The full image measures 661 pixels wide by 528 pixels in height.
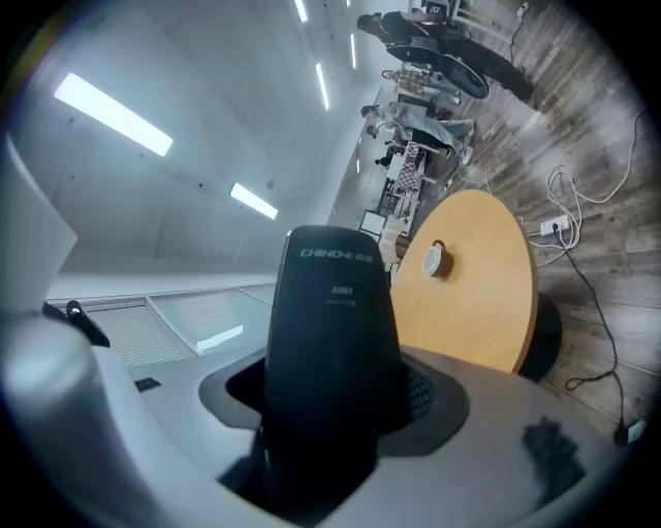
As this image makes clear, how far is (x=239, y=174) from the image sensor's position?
2.52m

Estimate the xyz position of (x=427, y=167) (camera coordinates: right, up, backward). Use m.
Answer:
(2.502, 2.573, -3.344)

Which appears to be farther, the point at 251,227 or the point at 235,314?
the point at 251,227

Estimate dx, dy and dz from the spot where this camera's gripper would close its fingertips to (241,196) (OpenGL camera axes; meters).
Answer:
(-1.247, 1.000, -1.766)

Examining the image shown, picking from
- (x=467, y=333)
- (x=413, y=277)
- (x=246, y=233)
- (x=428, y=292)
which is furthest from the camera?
(x=246, y=233)

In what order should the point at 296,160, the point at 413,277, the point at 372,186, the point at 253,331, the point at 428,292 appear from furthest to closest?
the point at 372,186 > the point at 296,160 > the point at 253,331 > the point at 413,277 > the point at 428,292

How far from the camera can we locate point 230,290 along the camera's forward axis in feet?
5.49

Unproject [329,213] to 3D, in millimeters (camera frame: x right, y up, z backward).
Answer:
(-54, 1307, -3875)

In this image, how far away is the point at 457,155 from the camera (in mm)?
1776

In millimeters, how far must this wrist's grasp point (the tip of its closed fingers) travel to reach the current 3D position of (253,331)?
1277

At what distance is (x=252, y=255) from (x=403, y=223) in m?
3.33

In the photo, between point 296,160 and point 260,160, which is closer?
point 260,160

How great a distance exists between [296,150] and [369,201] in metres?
2.88

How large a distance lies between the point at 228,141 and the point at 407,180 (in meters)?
3.46

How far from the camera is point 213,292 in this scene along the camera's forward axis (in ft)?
4.74

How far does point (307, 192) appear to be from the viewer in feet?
13.33

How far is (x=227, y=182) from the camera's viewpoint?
7.763 feet

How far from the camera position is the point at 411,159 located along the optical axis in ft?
8.26

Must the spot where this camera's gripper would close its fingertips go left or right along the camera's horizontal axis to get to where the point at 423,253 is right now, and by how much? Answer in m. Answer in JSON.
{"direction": "right", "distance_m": 0.443}

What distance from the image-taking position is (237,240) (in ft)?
9.81

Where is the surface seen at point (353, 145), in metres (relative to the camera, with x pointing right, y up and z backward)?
(0.617, 3.407, -3.797)

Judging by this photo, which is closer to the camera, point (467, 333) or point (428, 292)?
point (467, 333)

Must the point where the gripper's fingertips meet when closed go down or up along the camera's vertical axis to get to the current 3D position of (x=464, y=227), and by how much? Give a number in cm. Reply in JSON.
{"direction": "up", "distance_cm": 17.0}

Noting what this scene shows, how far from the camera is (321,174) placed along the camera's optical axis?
3.96m

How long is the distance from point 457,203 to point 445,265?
262mm

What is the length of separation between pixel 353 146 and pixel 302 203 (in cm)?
222.8

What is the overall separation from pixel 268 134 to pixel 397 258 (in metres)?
3.70
